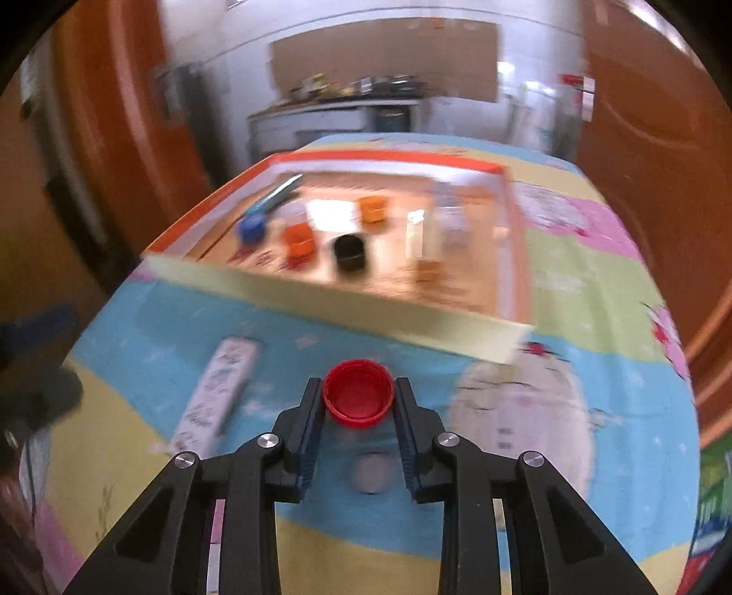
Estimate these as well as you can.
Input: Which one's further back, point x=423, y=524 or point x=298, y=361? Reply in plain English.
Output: Of point x=423, y=524 and point x=298, y=361, the camera is farther from point x=298, y=361.
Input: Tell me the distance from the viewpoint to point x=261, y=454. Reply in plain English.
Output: From the lens, point x=261, y=454 is about 7.0 cm away.
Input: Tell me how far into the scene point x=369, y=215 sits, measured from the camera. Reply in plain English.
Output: The estimated depth of point x=369, y=215 from the camera is 22.5 cm.
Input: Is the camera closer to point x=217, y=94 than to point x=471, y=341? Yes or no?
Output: no
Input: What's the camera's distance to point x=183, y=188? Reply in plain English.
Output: From the viewpoint of this photo, point x=183, y=188 is 29.6 cm away.
